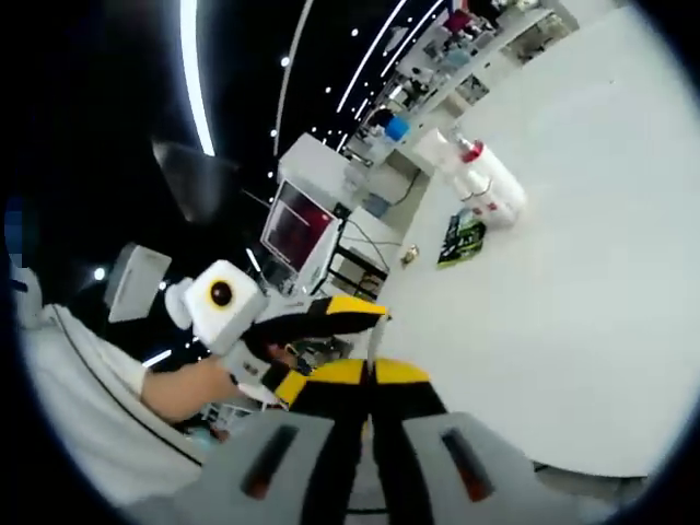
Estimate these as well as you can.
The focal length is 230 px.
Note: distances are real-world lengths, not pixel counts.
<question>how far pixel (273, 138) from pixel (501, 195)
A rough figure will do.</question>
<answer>4361 millimeters</answer>
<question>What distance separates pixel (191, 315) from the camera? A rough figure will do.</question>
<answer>That's 143 millimeters.</answer>
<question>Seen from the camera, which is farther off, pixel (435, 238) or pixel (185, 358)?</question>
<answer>Pixel (185, 358) is further.</answer>
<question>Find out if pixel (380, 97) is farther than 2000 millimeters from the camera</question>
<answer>yes</answer>
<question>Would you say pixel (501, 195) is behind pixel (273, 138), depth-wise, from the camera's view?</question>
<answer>no</answer>
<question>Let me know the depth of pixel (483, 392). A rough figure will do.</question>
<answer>Pixel (483, 392) sits about 199 millimeters away.</answer>
